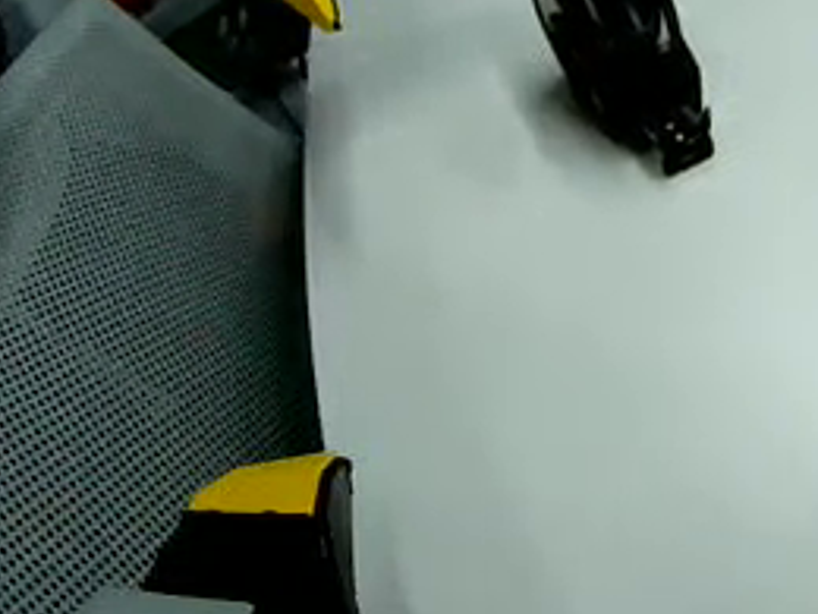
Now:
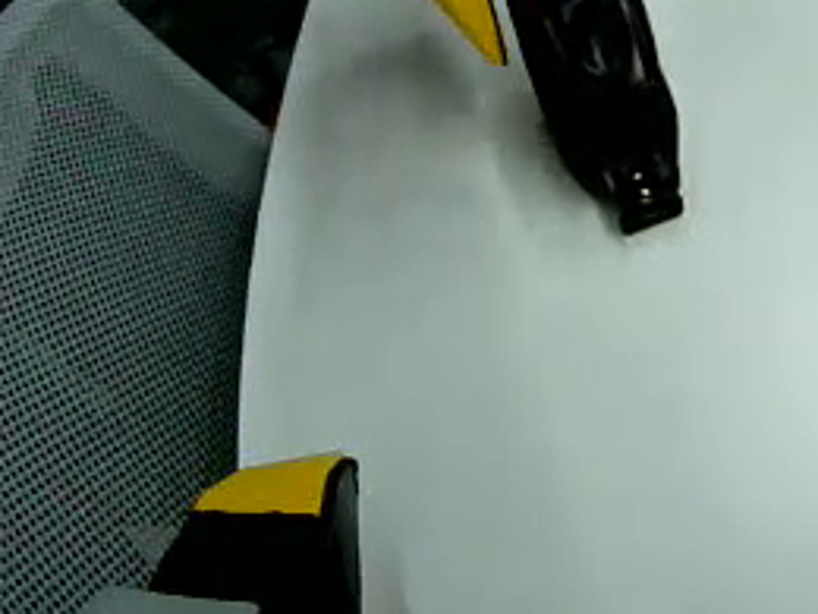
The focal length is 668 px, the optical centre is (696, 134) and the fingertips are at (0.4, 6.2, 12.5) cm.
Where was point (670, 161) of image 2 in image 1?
[698, 109]
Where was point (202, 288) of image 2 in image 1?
[250, 288]
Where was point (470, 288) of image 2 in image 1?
[506, 261]
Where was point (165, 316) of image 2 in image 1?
[214, 318]
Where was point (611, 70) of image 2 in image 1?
[647, 31]
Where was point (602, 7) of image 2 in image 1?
out of view
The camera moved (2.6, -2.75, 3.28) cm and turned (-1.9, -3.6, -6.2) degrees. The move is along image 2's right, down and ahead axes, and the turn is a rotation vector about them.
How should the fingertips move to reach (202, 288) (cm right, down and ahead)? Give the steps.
Same point in image 1: (250, 288)
Lens distortion: too large to triangulate
Depth by eye ≈ 23.7 cm
Right of the camera ≈ -22.4 cm
Down from the camera ≈ 6.9 cm
From the fingertips = (right, down, depth) - fingertips = (-22.4, 6.9, 23.7) - (0.4, 6.2, 12.5) = (-22.8, 0.7, 11.2) cm
Between the fingers? no
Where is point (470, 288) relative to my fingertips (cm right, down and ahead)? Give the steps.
Same point in image 1: (506, 261)
Lens distortion: too large to triangulate
Depth by eye ≈ 22.0 cm
Right of the camera ≈ -7.9 cm
Down from the camera ≈ 5.4 cm
From the fingertips = (right, down, depth) - fingertips = (-7.9, 5.4, 22.0) - (0.4, 6.2, 12.5) = (-8.3, -0.8, 9.5) cm
Between the fingers? no
